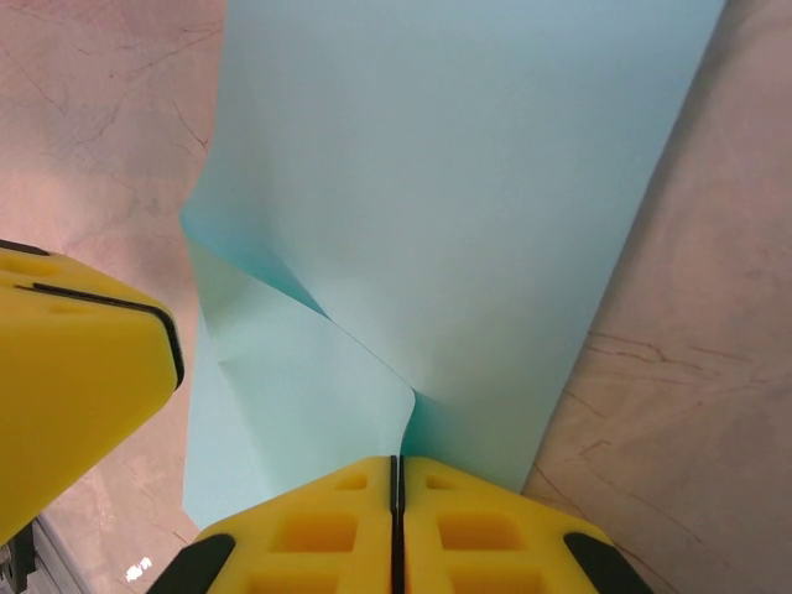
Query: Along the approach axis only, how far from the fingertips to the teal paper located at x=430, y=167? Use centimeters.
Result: 1.4 centimeters
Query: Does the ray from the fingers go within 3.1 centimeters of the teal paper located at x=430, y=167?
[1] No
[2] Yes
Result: [1] No
